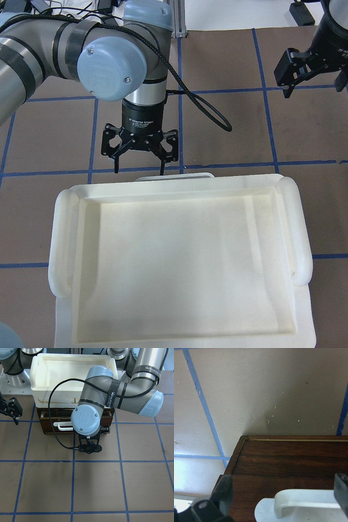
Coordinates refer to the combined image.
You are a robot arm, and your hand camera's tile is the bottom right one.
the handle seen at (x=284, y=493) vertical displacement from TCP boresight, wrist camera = down: 2.5 cm
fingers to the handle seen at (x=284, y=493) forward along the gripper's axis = 1.2 cm
